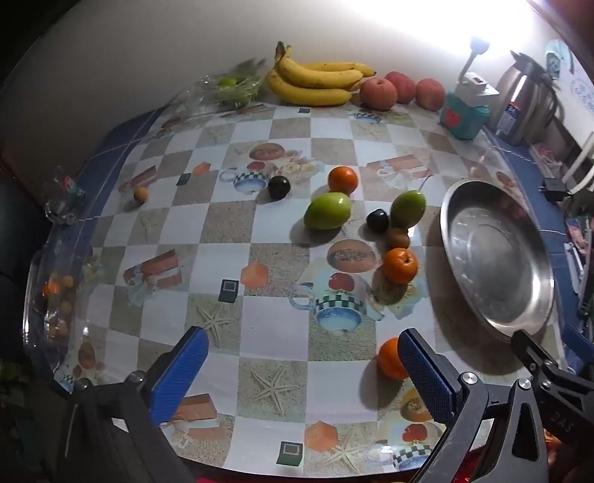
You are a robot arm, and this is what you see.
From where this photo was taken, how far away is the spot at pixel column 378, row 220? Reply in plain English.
The spot at pixel column 378, row 220 appears at a camera distance of 9.4in.

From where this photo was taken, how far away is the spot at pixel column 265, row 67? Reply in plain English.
The spot at pixel column 265, row 67 appears at a camera distance of 15.1in.

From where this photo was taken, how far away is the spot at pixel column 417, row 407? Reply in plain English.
The spot at pixel column 417, row 407 appears at a camera distance of 6.7in.

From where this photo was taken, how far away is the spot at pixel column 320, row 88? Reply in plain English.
The spot at pixel column 320, row 88 appears at a camera distance of 13.4in.

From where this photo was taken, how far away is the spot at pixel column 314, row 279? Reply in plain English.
The spot at pixel column 314, row 279 appears at a camera distance of 9.2in.

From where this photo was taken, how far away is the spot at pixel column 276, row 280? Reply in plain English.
The spot at pixel column 276, row 280 appears at a camera distance of 9.2in.

